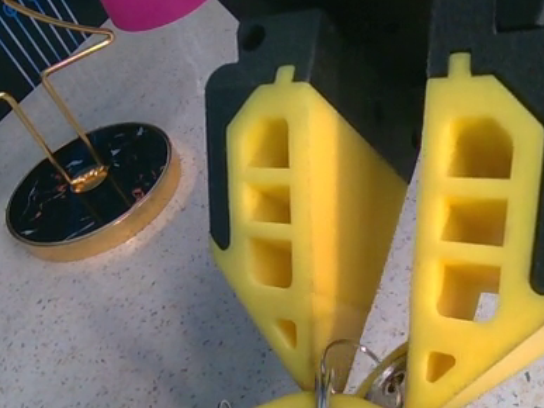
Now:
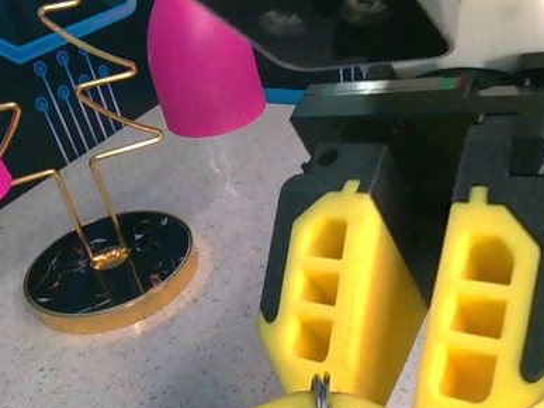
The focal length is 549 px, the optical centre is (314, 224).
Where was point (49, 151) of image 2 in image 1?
[9, 78]
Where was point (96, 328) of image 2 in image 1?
[86, 252]
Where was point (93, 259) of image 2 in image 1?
[72, 183]
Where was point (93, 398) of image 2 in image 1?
[94, 322]
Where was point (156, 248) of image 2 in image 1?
[135, 161]
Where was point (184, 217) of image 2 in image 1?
[161, 124]
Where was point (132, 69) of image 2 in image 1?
out of view
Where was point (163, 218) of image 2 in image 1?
[138, 129]
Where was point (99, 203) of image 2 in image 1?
[67, 124]
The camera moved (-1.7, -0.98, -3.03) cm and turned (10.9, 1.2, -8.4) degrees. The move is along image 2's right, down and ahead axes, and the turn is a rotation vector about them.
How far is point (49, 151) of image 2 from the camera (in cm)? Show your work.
Same point in image 1: (9, 78)
Lens distortion: small
Without the rotation = (9, 78) rotated by (-10.9, -1.2, 8.4) degrees = (23, 142)
Parallax in x = 23 - 49 = -26 px
Pixels from centre = 23 - 314 = -291 px
Depth = (focal length · move right - pixels from centre · move ahead) / parallax = (549 · (-1.7) - (-291) · (-3.03)) / (-26) = (-933.3 - 881.73) / (-26) = -1815.03 / (-26) = 69.8 cm
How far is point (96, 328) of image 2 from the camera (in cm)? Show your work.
Same point in image 1: (86, 252)
Lens distortion: small
Without the rotation = (86, 252) rotated by (-10.9, -1.2, 8.4) degrees = (58, 323)
Parallax in x = 58 - 96 = -38 px
Pixels from centre = 58 - 314 = -256 px
Depth = (focal length · move right - pixels from centre · move ahead) / parallax = (549 · (-1.7) - (-256) · (-3.03)) / (-38) = (-933.3 - 775.68) / (-38) = -1708.98 / (-38) = 45.0 cm
